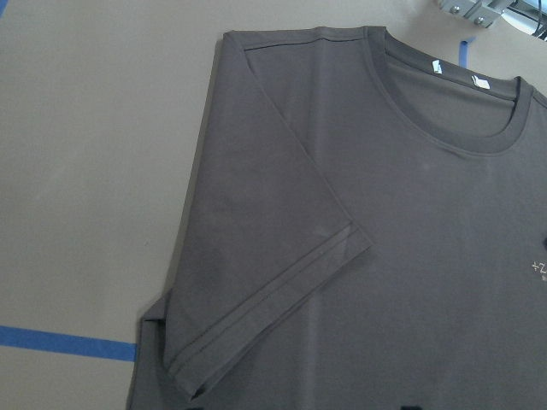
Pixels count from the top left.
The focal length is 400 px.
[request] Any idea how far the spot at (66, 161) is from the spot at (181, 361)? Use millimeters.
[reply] 146
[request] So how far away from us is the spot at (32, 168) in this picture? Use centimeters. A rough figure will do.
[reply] 25
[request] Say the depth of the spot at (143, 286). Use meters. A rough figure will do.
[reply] 0.25
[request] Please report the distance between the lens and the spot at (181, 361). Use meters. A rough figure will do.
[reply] 0.24
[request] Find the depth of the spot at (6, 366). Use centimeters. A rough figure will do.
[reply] 21
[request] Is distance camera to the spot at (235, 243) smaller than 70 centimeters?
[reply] yep
